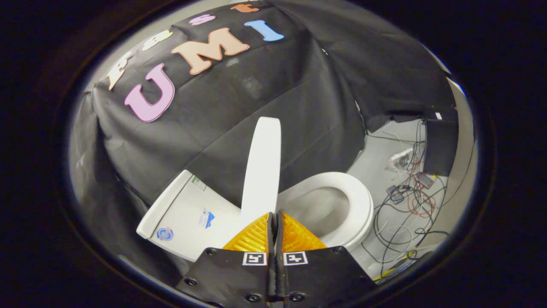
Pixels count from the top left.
- 3D distance between the pale floor near 376,166 and the bowl near 316,210: 606 millimetres
- distant one of the bowl near 316,210, the black cloth near 273,107: The black cloth
- the seat near 357,205 depth (from camera): 286 millimetres
- more remote of pixel 315,190 and the pale floor near 376,166: The pale floor near 376,166
- sensor-to-tank near 183,217 distance: 295 millimetres
